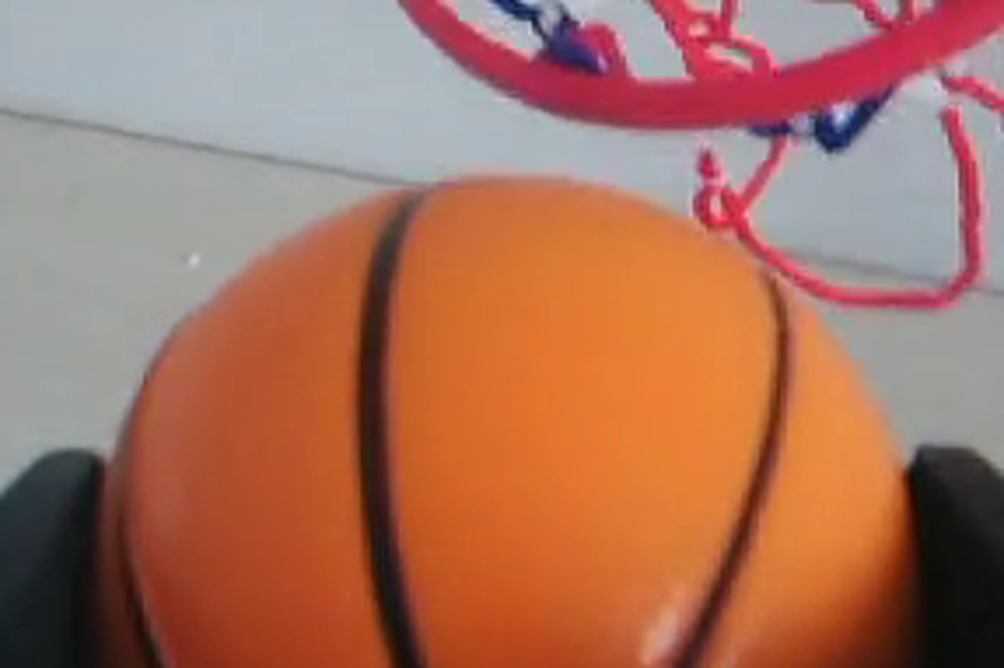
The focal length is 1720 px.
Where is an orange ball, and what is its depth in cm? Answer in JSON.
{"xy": [508, 575], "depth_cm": 9.0}
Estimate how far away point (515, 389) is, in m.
0.10
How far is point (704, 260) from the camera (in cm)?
10.6
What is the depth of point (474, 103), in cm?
44.0
